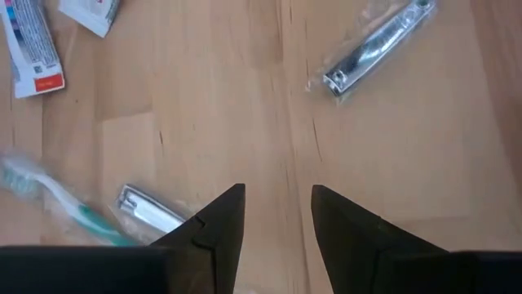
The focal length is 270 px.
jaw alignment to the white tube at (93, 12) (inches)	left: 5.2, up: 3.2
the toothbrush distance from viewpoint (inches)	7.1
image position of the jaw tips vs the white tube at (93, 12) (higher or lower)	lower
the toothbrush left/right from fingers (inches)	left: 6.8
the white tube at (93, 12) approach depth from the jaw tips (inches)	4.6
